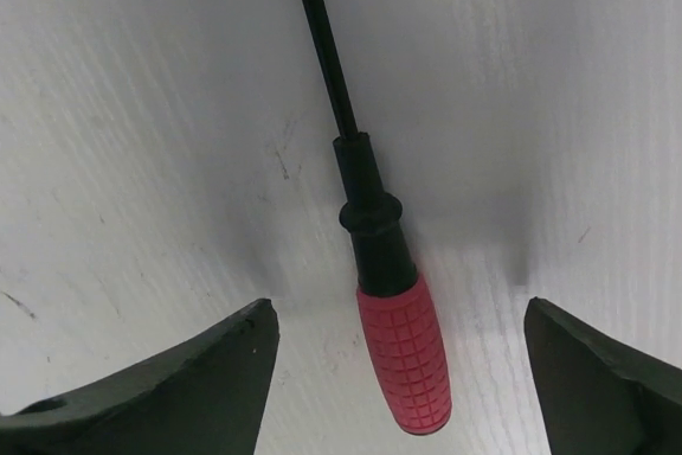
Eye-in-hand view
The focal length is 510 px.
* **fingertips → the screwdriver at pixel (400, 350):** 13 mm
